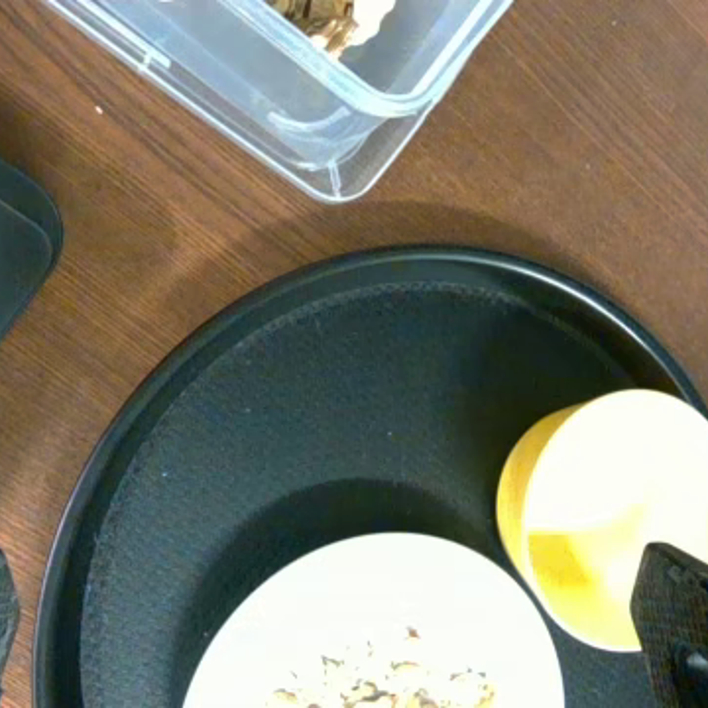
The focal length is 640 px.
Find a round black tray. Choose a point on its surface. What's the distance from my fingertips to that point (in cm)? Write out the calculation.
Where the fingertips would meet: pixel (323, 581), depth ≈ 9.5 cm
Round black tray: pixel (325, 421), depth ≈ 30.7 cm
Ahead = object depth - fingertip depth = 30.7 - 9.5 = 21.2 cm
Right of the fingertips ≈ -0.1 cm
Down from the fingertips ≈ -0.2 cm
Straight-line distance = sqrt(ahead^2 + right^2 + down^2) = sqrt(21.2^2 + (-0.1)^2 + (-0.2)^2) = 21.2 cm
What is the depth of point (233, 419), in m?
0.29
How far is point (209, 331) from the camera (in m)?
0.28
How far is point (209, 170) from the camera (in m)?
0.30
